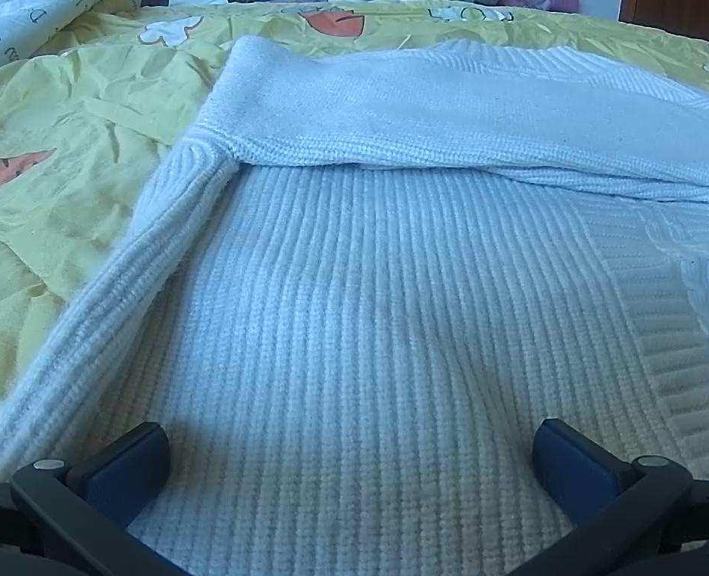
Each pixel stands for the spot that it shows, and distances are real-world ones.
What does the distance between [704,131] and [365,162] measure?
0.225 m

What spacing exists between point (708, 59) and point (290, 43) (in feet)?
1.646

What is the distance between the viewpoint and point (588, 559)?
0.215 ft

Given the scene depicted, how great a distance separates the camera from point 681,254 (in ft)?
0.696

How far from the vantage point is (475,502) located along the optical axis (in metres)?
0.124

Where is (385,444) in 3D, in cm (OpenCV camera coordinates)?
(0.8, 3.9, 13.8)

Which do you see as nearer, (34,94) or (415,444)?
(415,444)

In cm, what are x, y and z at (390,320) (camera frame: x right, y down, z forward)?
(1.1, 1.0, 17.2)

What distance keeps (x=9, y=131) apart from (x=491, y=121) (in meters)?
0.316

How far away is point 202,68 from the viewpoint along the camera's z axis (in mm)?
391

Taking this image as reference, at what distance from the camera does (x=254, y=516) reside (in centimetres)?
12.3

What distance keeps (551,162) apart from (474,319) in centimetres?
10.9

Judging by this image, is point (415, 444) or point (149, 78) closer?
point (415, 444)

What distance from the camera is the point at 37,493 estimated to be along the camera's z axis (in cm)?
7.9

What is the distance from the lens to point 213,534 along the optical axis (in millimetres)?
119

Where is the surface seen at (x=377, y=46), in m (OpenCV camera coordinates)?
(0.021, -0.210, 0.463)

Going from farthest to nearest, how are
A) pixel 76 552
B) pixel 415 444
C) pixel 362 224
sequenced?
pixel 362 224 → pixel 415 444 → pixel 76 552

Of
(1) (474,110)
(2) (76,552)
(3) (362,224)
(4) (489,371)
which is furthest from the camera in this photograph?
(1) (474,110)

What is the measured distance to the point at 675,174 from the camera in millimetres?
244

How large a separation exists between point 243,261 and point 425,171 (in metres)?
0.108

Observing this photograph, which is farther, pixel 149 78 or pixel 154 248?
pixel 149 78

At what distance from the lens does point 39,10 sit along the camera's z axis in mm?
440

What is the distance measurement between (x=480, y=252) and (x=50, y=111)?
12.67 inches
